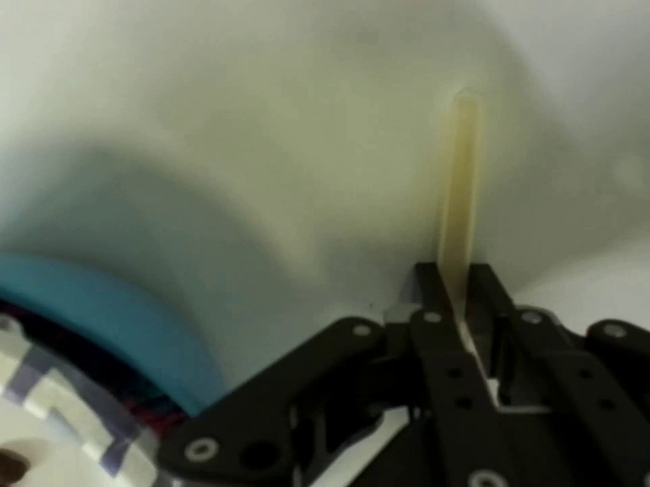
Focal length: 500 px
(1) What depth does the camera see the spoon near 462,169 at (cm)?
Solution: The depth is 15.8 cm.
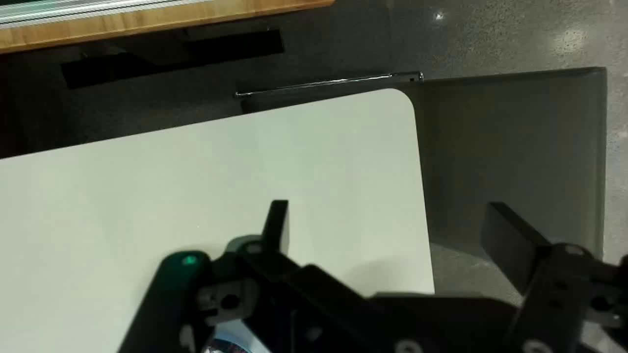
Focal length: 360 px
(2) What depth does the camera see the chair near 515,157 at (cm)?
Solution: The depth is 89.9 cm.
